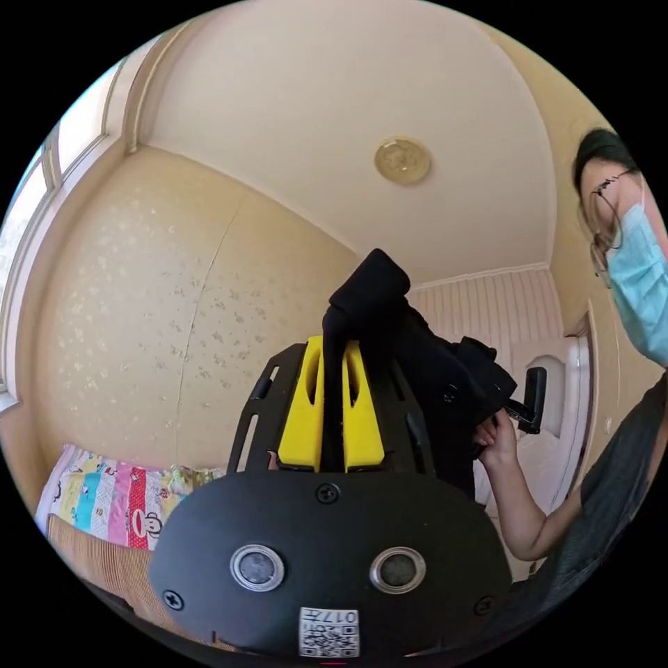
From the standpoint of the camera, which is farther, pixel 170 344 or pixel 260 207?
pixel 260 207

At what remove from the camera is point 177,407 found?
103.7cm

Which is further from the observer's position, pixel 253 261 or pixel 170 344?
pixel 253 261

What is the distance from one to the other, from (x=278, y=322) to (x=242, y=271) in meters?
0.517

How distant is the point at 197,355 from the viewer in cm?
116.4

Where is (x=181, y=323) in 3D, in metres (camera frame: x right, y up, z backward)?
(-1.056, 0.124, -1.090)

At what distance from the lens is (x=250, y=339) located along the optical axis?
1.450 m

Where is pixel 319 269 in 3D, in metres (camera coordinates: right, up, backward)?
(-0.182, 0.730, -1.918)

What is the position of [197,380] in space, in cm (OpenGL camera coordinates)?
(-97.4, -27.7, -115.9)

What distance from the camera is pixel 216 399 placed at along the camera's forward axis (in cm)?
124.0

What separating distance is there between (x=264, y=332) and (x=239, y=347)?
243mm

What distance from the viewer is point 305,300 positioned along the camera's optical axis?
181.0 centimetres

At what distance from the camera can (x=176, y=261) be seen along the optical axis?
40.57 inches

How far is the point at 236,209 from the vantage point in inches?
51.30

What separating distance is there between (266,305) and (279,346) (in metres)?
0.356

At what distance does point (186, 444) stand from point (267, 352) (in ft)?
3.153

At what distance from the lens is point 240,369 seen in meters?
1.389

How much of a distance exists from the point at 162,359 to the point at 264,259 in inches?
43.39

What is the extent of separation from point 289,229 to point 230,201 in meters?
0.617

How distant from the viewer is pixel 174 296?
1.043 m
